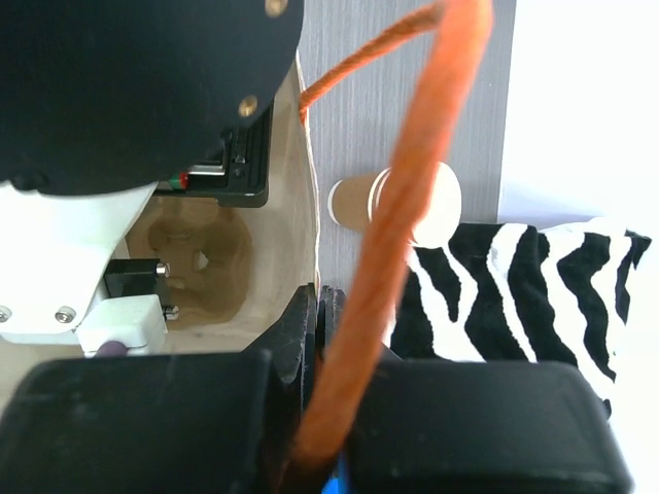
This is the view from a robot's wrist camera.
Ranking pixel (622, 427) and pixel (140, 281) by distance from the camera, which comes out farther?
Looks like pixel (622, 427).

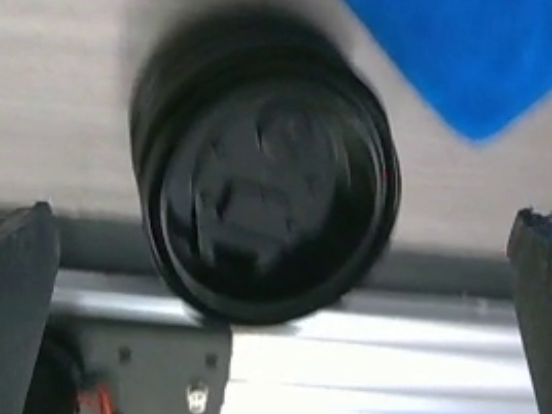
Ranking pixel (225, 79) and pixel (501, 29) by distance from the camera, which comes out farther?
Looks like pixel (501, 29).

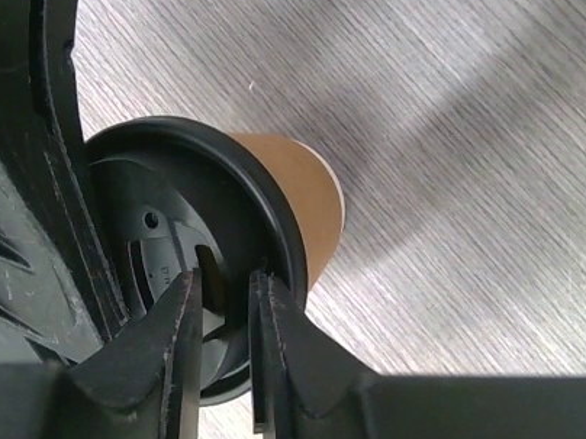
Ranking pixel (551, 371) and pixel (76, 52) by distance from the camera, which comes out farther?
Looks like pixel (76, 52).

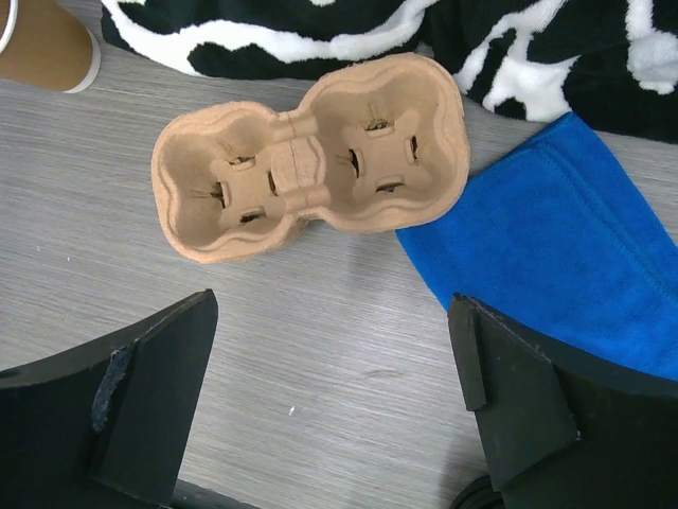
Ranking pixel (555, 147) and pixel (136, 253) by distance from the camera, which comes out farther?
Looks like pixel (136, 253).

